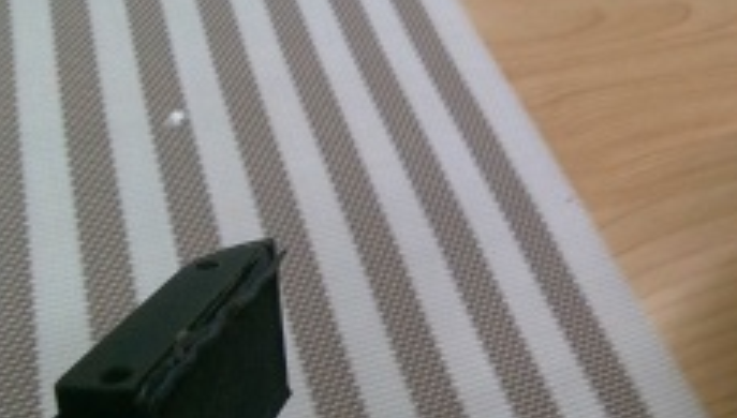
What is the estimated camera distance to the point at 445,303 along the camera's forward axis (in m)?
0.188

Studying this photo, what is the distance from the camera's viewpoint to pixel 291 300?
0.187 meters

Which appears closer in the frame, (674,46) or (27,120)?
(27,120)

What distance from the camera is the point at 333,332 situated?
0.181 m

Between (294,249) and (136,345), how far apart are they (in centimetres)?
12.3

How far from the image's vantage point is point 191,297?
0.084 m

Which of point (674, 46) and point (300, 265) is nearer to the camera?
point (300, 265)

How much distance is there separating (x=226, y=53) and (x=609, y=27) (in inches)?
5.71

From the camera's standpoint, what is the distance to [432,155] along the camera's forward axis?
22.1 cm

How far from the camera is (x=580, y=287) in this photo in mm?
193

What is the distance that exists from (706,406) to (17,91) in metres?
0.217

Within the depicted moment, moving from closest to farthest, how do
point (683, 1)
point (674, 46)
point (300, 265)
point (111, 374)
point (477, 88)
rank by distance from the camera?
point (111, 374)
point (300, 265)
point (477, 88)
point (674, 46)
point (683, 1)

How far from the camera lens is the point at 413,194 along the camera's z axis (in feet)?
0.693

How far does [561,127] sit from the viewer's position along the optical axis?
0.233 metres

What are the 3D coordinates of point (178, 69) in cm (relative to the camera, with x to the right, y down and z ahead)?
(-5.9, -4.4, 23.8)

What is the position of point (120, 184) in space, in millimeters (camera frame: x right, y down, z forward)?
(-67, -6, 208)

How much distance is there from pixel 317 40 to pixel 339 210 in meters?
0.075

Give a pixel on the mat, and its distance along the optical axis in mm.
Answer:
(130, 98), 229 mm
